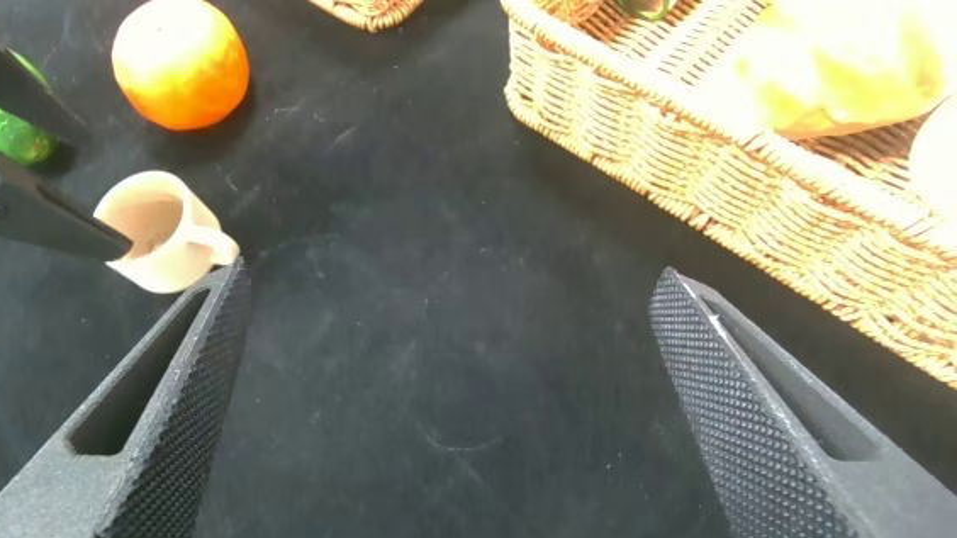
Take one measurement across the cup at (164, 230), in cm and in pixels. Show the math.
Actual size: about 5.2 cm
Edges: (116, 269), (201, 202)
Apparent size = sqrt((201 - 116)^2 + (269 - 202)^2) = 108 px
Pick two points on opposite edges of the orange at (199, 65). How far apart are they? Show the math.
Actual size: about 7.4 cm
Edges: (112, 65), (248, 65)
Apparent size = 248 - 112 = 136 px
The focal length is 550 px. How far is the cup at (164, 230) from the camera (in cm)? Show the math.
Distance from the camera = focal length * actual size / apparent size = 550 * 5.2 / 108 = 26.5 cm
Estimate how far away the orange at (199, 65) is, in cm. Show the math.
Distance from the camera = focal length * actual size / apparent size = 550 * 7.4 / 136 = 29.9 cm
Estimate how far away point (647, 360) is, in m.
0.24
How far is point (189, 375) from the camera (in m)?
0.10
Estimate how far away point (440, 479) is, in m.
0.24
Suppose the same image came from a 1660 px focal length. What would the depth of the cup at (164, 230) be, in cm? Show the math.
Distance from the camera = focal length * actual size / apparent size = 1660 * 5.2 / 108 = 79.9 cm
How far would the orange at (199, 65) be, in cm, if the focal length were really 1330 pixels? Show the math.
Distance from the camera = focal length * actual size / apparent size = 1330 * 7.4 / 136 = 72.4 cm
